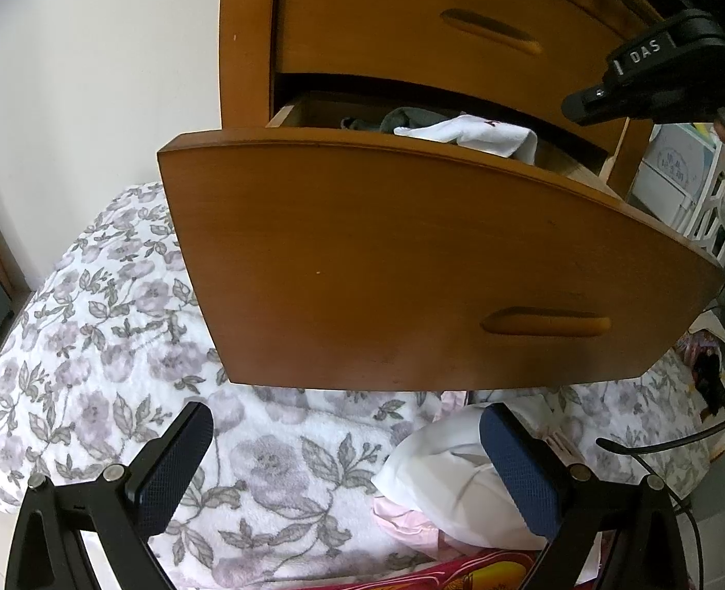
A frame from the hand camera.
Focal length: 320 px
How far away from the viewer does point 85,232 sit?

about 0.453 metres

Say the depth of point 569,348.

about 0.180 metres

At what distance from the camera does point 359,492 appear?

about 0.242 metres

